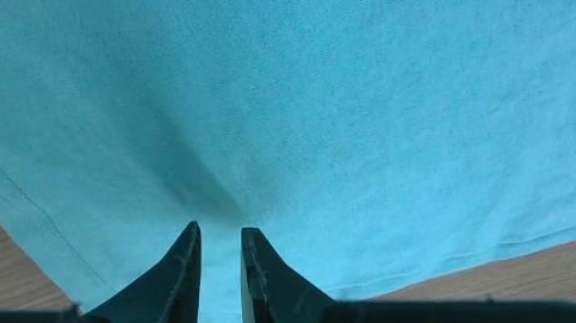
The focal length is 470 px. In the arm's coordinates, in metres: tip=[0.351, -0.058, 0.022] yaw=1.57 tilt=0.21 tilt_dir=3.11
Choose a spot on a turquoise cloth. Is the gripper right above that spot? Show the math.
Turquoise cloth: pixel (366, 75)
Going straight down, the gripper lands at: (223, 217)
Offset right in the image ≈ 0.037 m
Offset up in the image ≈ 0.052 m
Image right, in the arm's axes = (cos(yaw), sin(yaw)) = (cos(1.57), sin(1.57)) = (0.001, 1.000)
Image up, in the arm's axes = (-sin(yaw), cos(yaw)) = (-1.000, 0.001)
Move = offset right × image right + offset up × image up = 0.037 × (0.001, 1.000) + 0.052 × (-1.000, 0.001) = (-0.052, 0.037) m
New position = tip + move = (0.351, -0.058) + (-0.052, 0.037) = (0.299, -0.021) m
Distance to move = √((-0.052)² + 0.037²) = 0.064 m
Lined up (within 0.02 m)? 0.064 ≥ 0.02, so no
